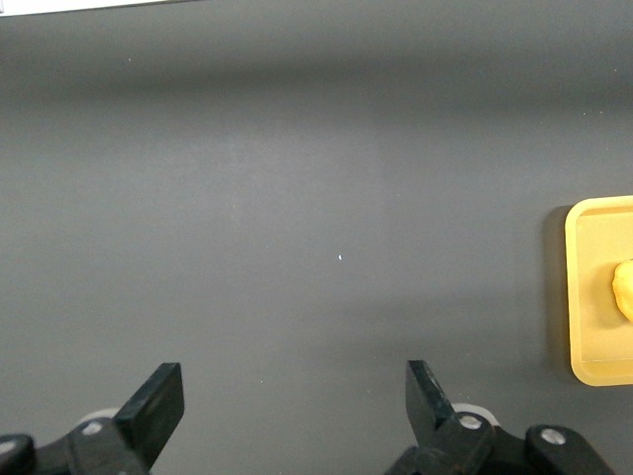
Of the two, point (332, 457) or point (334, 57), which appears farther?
point (332, 457)

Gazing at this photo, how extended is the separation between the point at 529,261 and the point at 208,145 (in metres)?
0.50

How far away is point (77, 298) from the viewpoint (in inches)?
22.57

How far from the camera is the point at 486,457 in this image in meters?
0.09

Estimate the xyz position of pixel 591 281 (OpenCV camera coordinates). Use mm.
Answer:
(392, 57, 546)

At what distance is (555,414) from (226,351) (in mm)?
501

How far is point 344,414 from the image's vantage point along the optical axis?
576mm

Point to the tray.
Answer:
(593, 297)

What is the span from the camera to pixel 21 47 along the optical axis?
553 mm

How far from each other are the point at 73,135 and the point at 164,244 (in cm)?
20.9

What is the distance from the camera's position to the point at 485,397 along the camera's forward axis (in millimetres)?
569

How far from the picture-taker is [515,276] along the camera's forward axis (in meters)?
0.56

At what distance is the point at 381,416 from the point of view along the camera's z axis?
1.885 ft

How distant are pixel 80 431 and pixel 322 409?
0.52 meters

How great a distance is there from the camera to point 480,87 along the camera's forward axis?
543mm

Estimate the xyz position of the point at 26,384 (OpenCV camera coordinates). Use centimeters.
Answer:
(-45.0, 21.9, 58.3)
